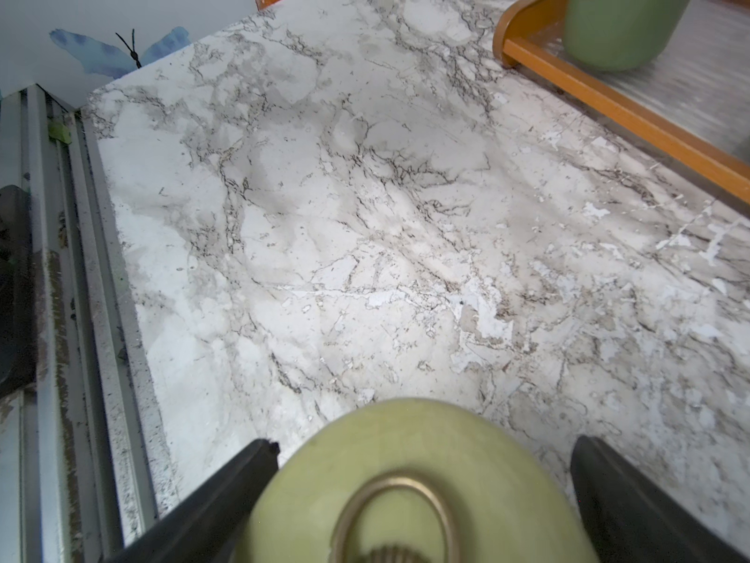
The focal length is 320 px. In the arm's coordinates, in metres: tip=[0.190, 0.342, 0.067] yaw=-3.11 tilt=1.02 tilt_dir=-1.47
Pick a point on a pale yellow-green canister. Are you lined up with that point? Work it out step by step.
Pale yellow-green canister: at (417, 482)
Spot straight below the gripper: (418, 459)
Gap right in the image ~ 0.004 m
Gap up in the image ~ -0.006 m
Image right, in the arm's axes = (cos(yaw), sin(yaw)) = (cos(-3.11), sin(-3.11)) = (-1.000, -0.032)
Image up, in the arm's axes = (-sin(yaw), cos(yaw)) = (0.032, -1.000)
Move = gap right * image right + gap up * image up = 0.004 * (-1.000, -0.032) + (-0.006) * (0.032, -1.000) = (-0.004, 0.006) m
New position = tip + move = (0.190, 0.342) + (-0.004, 0.006) = (0.186, 0.348) m
Distance to move = sqrt((-0.004)**2 + 0.006**2) = 0.007 m
Lined up (within 0.02 m)? 0.007 < 0.02, so yes
